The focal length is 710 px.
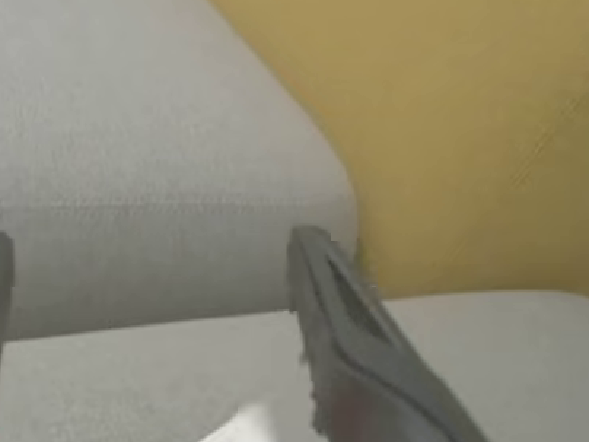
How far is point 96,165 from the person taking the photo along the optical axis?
493mm

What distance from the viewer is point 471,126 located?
63.4cm

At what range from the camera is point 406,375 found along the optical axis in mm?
81

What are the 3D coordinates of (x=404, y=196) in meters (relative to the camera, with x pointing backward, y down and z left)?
(-0.684, -0.023, -0.097)

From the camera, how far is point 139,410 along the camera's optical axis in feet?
1.042

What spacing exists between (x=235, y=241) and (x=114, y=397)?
24.9 cm

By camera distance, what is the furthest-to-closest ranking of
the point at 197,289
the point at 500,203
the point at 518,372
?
the point at 500,203
the point at 197,289
the point at 518,372

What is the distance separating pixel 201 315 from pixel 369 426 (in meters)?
0.483

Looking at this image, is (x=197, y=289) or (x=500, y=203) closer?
(x=197, y=289)

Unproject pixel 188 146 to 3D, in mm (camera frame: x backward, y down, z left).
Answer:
(-557, -59, 83)

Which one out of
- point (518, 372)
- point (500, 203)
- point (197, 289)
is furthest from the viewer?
point (500, 203)

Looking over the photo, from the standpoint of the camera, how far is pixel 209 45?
71.8 centimetres

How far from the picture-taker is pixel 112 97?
1.797 ft

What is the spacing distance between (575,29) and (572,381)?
0.262 meters

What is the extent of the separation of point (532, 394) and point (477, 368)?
3.3 cm

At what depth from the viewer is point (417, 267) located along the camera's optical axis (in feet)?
2.261

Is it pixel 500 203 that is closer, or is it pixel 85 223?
pixel 85 223

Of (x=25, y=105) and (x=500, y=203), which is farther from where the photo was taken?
(x=500, y=203)

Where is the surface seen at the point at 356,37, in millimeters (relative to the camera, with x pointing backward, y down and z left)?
(-726, -183, -60)

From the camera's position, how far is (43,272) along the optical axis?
0.461m

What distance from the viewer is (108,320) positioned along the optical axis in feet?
1.643

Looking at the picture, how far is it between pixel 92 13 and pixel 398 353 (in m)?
0.628

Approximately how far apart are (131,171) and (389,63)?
0.299m
